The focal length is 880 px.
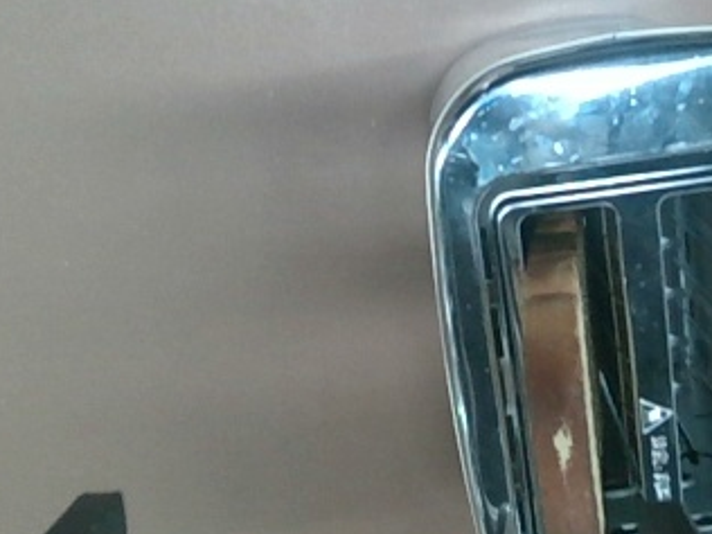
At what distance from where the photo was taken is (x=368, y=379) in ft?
1.76

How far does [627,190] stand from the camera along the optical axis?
12.15 inches

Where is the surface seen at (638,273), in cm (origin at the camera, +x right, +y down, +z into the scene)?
(10.6, 0.3, 32.0)

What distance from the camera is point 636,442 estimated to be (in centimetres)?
34.2

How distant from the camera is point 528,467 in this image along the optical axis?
336 mm

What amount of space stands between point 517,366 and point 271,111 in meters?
0.23

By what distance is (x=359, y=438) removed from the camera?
1.803ft

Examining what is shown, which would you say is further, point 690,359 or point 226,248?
point 226,248

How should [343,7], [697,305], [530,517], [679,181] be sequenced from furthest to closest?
[343,7] → [697,305] → [530,517] → [679,181]

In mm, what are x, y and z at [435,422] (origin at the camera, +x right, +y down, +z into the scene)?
(50, 95, 542)

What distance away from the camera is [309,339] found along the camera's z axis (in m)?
0.53

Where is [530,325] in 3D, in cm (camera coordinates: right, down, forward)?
(6.3, 2.1, 31.3)

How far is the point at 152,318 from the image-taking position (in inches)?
21.20

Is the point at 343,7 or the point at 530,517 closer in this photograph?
the point at 530,517

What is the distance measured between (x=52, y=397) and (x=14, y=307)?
0.06 metres

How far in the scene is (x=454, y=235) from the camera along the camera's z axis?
324mm

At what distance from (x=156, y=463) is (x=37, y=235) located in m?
0.16

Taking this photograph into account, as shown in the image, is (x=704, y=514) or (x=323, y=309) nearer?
(x=704, y=514)

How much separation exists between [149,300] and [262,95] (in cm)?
14.1

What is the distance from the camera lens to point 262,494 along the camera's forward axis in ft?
1.86

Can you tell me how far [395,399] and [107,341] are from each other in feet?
0.58

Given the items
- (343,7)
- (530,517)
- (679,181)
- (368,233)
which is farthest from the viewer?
(368,233)
